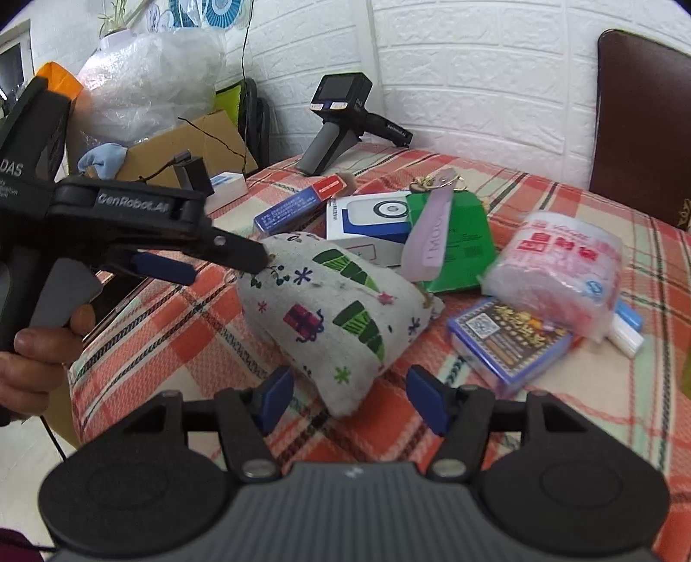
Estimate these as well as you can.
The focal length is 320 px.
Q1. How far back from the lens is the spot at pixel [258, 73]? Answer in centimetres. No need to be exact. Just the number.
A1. 64

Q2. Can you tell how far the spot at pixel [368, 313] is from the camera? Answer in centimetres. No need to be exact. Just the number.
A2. 17

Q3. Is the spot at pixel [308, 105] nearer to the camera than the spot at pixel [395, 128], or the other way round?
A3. spot at pixel [395, 128]

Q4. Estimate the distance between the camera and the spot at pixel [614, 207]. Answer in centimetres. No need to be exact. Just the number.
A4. 31

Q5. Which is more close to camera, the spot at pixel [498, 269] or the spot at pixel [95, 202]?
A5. spot at pixel [95, 202]

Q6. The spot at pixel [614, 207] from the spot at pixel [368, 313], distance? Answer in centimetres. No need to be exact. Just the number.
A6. 39

